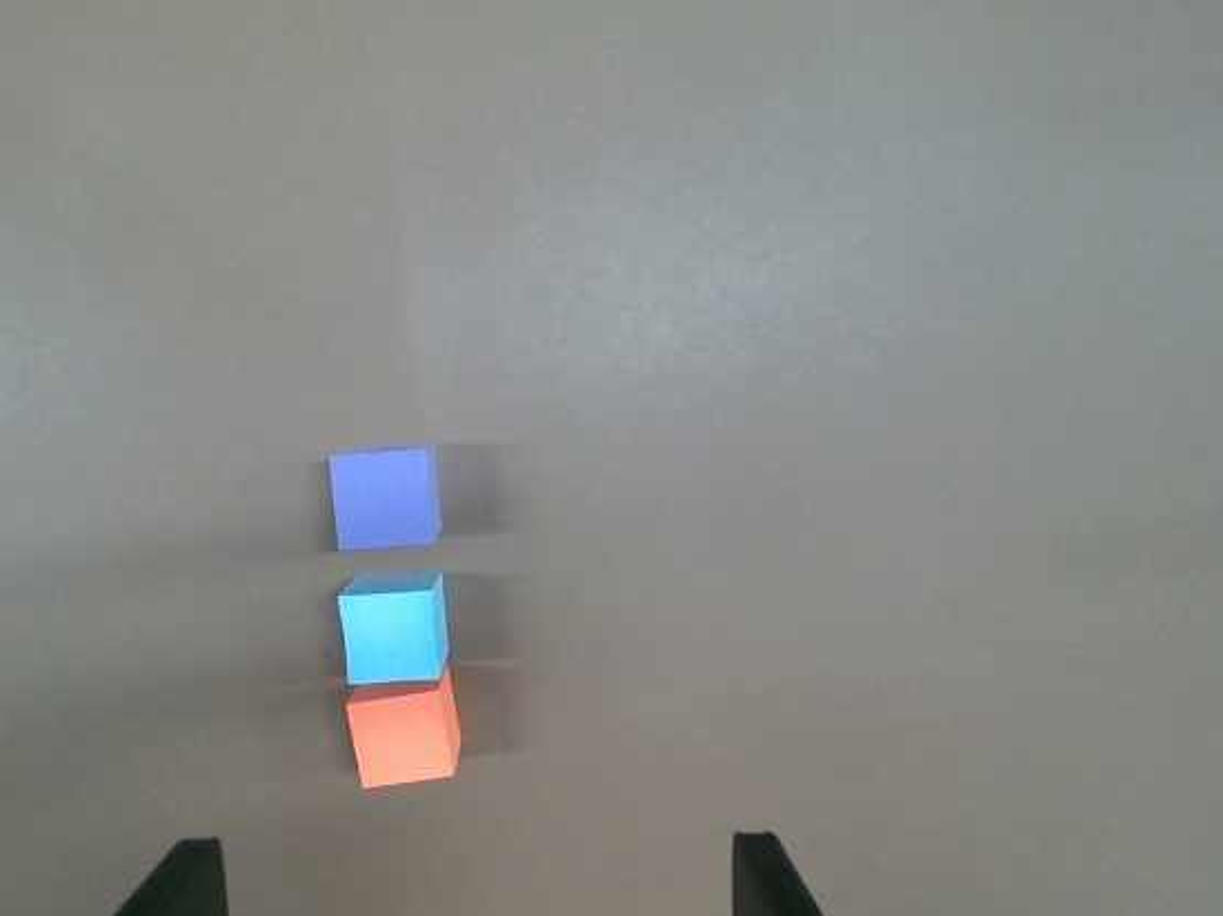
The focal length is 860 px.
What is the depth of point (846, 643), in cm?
61.4
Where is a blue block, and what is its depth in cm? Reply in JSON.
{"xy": [394, 628], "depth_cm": 54.9}
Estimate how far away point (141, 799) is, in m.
0.635
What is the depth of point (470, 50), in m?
0.542
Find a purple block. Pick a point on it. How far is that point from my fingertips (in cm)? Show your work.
Where the fingertips would meet: at (480, 850), depth ≈ 16.4 cm
Purple block: at (385, 496), depth ≈ 53.4 cm
Ahead = object depth - fingertip depth = 53.4 - 16.4 = 37.0 cm
Right of the fingertips ≈ -8.3 cm
Down from the fingertips ≈ -8.5 cm
Distance = √(ahead² + right² + down²) = √(37.0² + (-8.3)² + (-8.5)²) = 38.9 cm
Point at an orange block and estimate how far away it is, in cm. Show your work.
Location: (405, 734)
Edges: (397, 686), (414, 782)
Span in the image = √((414 - 397)² + (782 - 686)²) = 97 px
True span ≈ 6.6 cm
Distance = focal length · true span / span in the image = 860 · 6.6 / 97 = 58.5 cm
